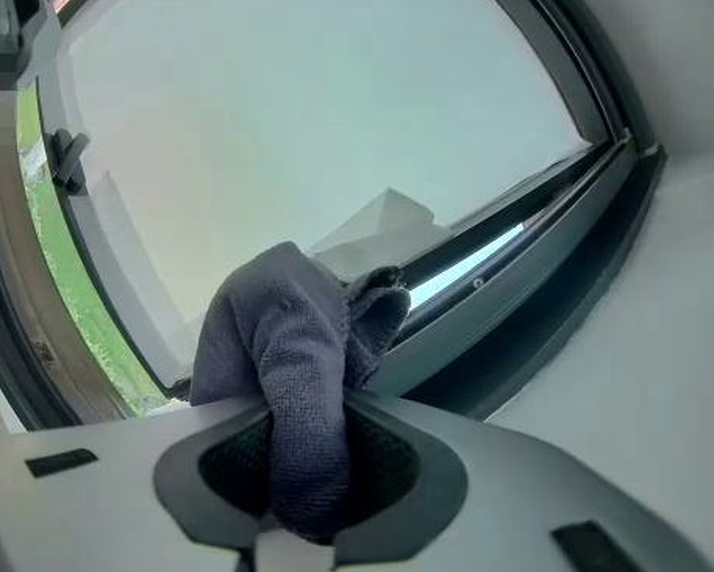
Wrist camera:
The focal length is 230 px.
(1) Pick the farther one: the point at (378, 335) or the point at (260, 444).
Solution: the point at (378, 335)
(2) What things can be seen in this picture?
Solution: A gripper, a dark cloth, a window with a dark frame, a pale wall and a strip of green outside are in view.
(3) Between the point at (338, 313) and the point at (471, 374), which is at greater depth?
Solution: the point at (471, 374)
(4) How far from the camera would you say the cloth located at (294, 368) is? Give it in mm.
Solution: 85 mm
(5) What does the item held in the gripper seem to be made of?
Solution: It seems to be made of a soft, textured fabric, like microfiber or terry.
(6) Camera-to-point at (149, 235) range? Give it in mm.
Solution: 240 mm
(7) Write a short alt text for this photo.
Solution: A gripper holds a dark grey cloth in front of a tilted window pane.
